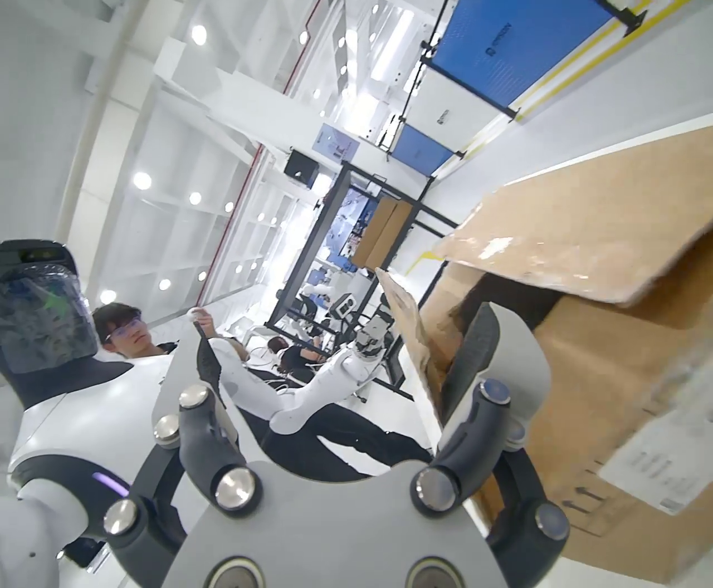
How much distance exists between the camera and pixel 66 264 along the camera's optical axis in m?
0.462

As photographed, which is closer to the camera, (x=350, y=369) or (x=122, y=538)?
(x=122, y=538)

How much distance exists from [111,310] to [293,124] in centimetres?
389.8

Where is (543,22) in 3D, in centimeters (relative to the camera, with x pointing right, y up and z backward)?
(129.5, 181.3, -155.7)

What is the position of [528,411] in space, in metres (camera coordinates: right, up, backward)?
(0.049, -0.032, -0.073)

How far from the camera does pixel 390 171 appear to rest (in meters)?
3.903

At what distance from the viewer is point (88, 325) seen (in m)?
0.462

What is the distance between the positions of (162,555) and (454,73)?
10.407 ft

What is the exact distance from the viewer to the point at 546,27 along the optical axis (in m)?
1.581

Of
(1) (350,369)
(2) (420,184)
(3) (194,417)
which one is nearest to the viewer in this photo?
(3) (194,417)

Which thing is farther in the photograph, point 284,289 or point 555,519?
point 284,289

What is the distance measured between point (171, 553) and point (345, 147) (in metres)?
4.489

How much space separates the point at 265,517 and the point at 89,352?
0.588 m

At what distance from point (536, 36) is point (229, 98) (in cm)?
402.5

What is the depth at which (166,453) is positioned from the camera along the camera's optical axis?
7.5 centimetres

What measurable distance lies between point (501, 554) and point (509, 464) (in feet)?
0.069

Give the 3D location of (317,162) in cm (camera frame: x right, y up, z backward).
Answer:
(-47.5, 206.6, -414.3)

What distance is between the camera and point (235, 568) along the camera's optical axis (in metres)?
0.051

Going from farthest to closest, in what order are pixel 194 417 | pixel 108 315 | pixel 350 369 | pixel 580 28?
pixel 580 28, pixel 108 315, pixel 350 369, pixel 194 417

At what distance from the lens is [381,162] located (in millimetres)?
3892

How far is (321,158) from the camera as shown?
13.335 ft

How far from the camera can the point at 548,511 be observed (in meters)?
0.063

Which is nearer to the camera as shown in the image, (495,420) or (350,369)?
(495,420)
